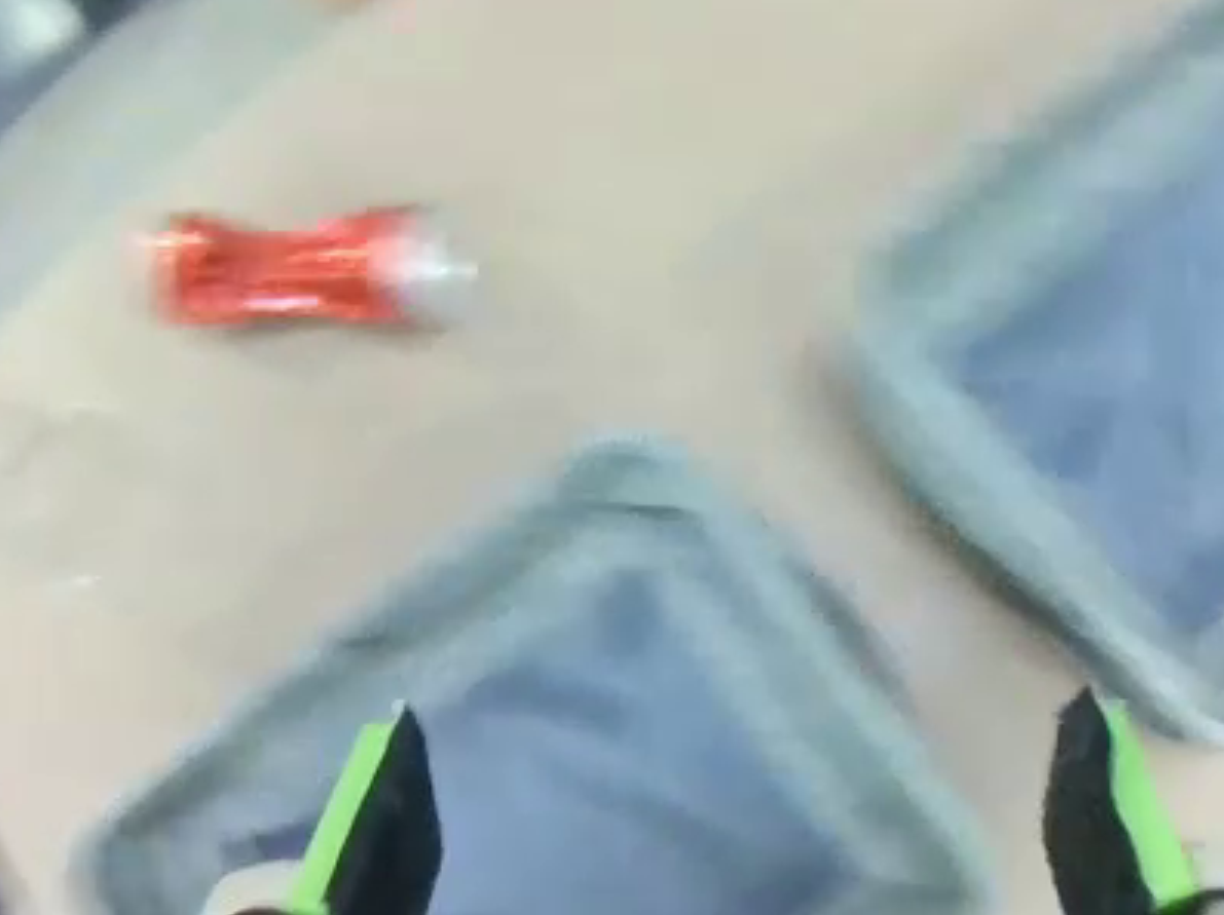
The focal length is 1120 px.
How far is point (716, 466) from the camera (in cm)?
44.7
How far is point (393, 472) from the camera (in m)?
0.467
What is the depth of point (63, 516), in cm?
48.9
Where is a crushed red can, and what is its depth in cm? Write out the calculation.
Pixel: (377, 266)
Edges: (312, 226), (312, 318)
Span in the image = 318 - 226 = 92 px
True span ~ 3.9 cm
Depth = focal length * true span / span in the image = 1120 * 3.9 / 92 = 47.5 cm
